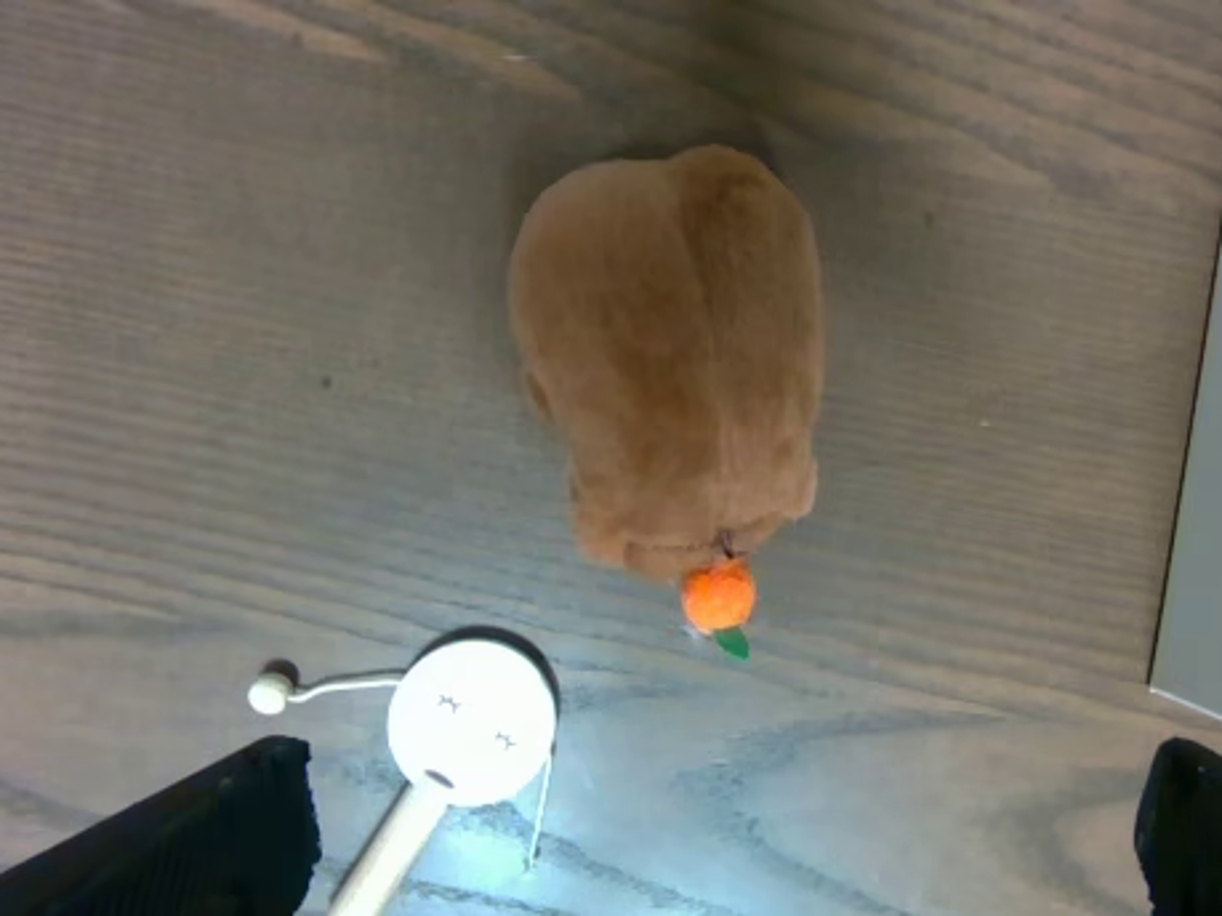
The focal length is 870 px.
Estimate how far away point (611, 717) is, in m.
0.28
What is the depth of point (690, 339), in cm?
19.7
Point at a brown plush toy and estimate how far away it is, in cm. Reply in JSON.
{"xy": [664, 275], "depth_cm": 19.6}
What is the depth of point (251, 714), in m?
0.27
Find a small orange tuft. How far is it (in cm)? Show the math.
Position in the image: (722, 584)
Opposite edges: (686, 604), (755, 587)
Size in pixels = sqrt((755 - 686)^2 + (604 - 587)^2) = 71 px
True size ≈ 2.0 cm
Depth = focal length * true size / size in pixels = 870 * 2.0 / 71 = 24.5 cm
